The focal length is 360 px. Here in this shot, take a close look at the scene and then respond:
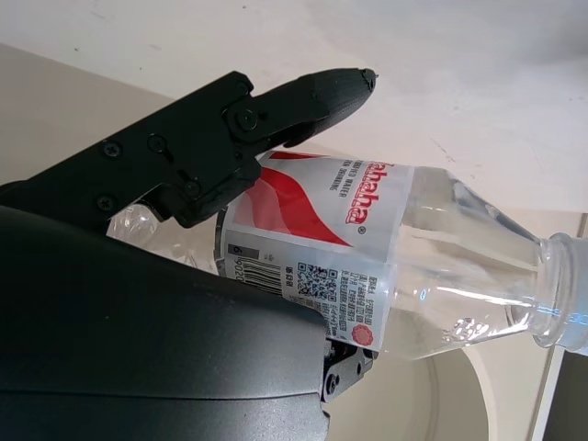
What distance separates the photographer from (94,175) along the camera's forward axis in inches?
2.77

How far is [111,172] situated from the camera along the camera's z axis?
7.2 centimetres

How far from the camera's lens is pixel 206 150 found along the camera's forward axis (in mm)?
83

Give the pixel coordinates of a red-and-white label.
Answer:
(312, 231)

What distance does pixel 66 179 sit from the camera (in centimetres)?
6.8
